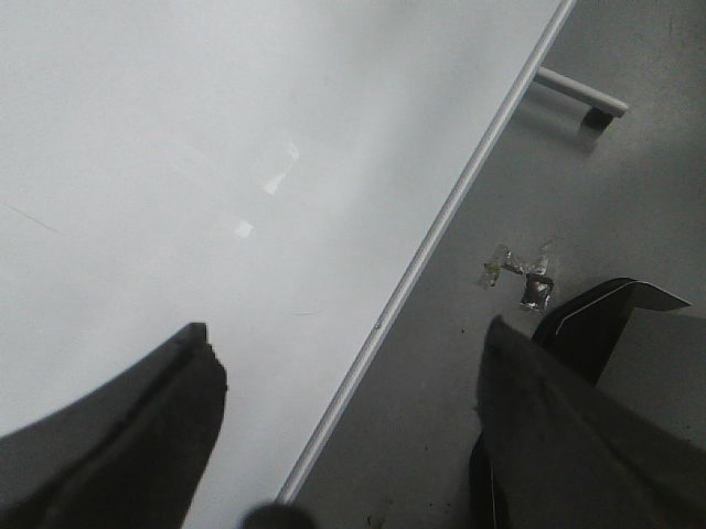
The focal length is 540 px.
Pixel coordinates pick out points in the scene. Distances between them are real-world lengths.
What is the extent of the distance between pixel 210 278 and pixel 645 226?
1.044 metres

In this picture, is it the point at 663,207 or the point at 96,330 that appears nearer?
the point at 96,330

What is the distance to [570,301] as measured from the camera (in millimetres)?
1068

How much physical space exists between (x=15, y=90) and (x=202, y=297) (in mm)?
136

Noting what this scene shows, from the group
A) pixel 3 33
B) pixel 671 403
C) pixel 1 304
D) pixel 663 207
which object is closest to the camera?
pixel 3 33

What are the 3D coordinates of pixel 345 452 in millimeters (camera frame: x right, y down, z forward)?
(-16, 414, 1060)

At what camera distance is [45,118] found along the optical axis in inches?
9.04

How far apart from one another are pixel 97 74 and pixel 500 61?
30.8 centimetres

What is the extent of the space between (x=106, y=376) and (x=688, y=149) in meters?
1.215

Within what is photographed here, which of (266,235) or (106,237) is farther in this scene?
(266,235)

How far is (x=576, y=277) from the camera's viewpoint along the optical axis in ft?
3.586

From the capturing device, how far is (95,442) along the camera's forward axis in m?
0.071

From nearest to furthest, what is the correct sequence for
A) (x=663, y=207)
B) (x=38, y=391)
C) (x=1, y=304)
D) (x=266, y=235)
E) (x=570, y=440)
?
(x=570, y=440), (x=1, y=304), (x=38, y=391), (x=266, y=235), (x=663, y=207)

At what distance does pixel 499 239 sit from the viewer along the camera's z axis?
44.51 inches

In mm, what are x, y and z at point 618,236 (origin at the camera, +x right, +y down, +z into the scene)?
(535, -7, 1104)

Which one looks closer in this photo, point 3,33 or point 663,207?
point 3,33

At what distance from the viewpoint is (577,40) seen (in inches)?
47.59

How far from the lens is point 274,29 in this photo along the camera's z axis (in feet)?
0.955

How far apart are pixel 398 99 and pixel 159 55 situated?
0.546 ft

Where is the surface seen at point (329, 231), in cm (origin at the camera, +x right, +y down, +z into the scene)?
(-1.6, -0.5, 35.9)

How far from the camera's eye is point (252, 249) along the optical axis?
320 millimetres

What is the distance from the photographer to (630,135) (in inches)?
45.38

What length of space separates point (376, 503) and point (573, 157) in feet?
2.643
